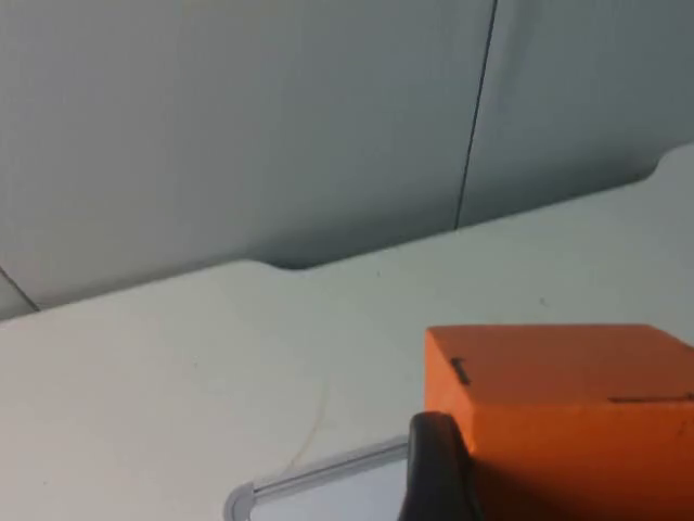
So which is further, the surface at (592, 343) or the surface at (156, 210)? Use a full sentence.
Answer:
In this photo, of the surface at (592, 343) and the surface at (156, 210), the more distant one is the surface at (156, 210).
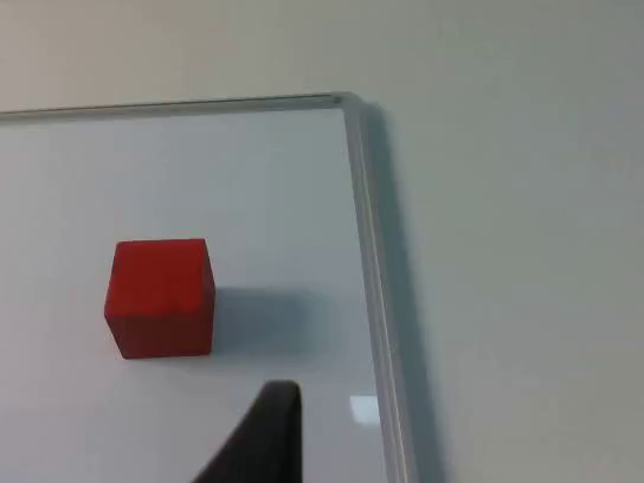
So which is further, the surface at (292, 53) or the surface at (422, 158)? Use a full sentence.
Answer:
In this photo, of the surface at (292, 53) and the surface at (422, 158), the more distant one is the surface at (292, 53).
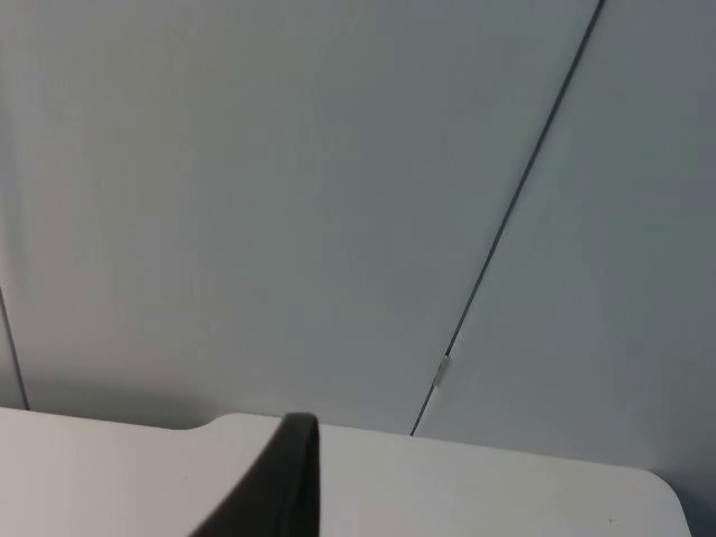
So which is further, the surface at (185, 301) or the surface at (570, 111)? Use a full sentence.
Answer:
In this photo, of the surface at (185, 301) and the surface at (570, 111), the more distant one is the surface at (185, 301).
